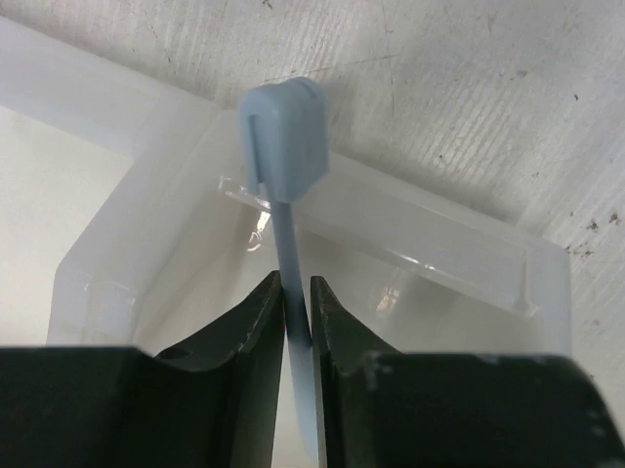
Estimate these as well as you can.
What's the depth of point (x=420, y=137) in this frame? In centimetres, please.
Roughly 14.1cm
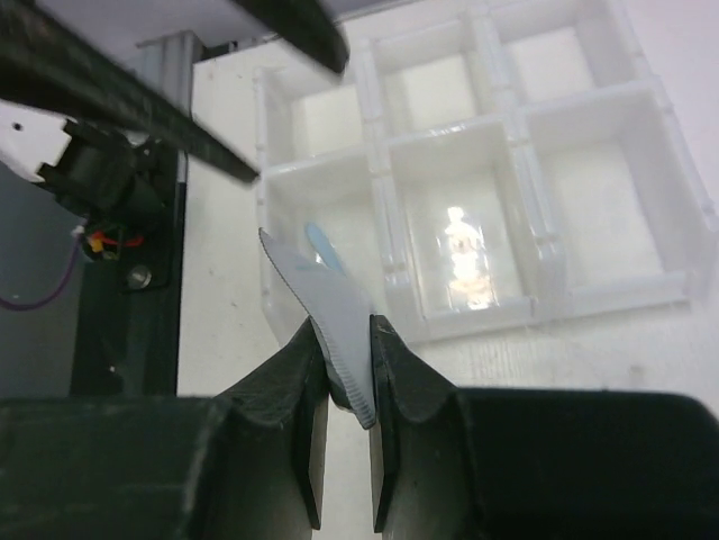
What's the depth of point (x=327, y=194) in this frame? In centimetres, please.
Roughly 46.9cm
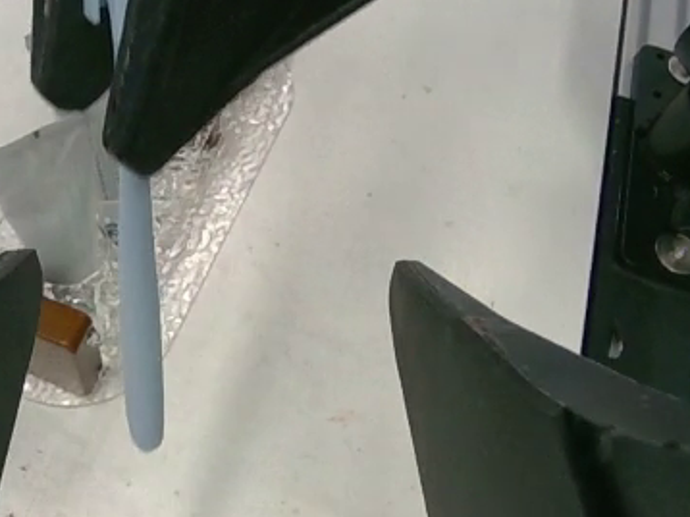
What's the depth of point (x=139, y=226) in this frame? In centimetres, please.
Roughly 15.9cm
